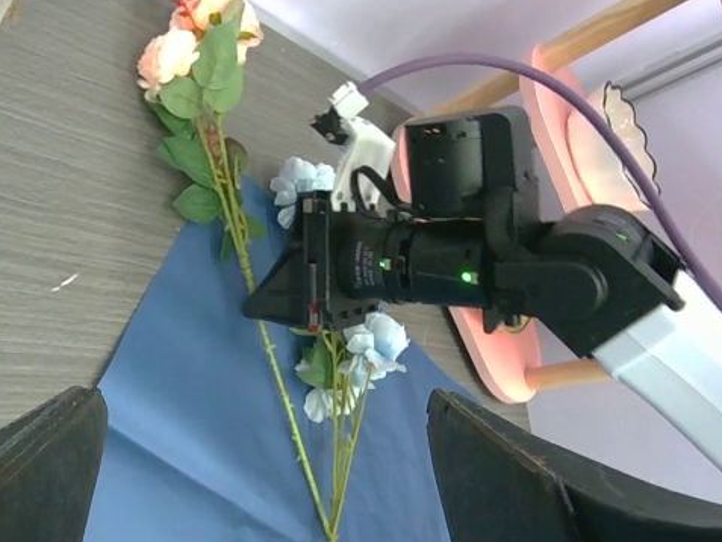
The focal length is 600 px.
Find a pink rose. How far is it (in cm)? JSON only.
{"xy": [171, 53], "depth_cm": 44.8}
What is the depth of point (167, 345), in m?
0.443
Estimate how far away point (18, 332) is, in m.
0.372
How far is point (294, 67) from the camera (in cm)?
64.3
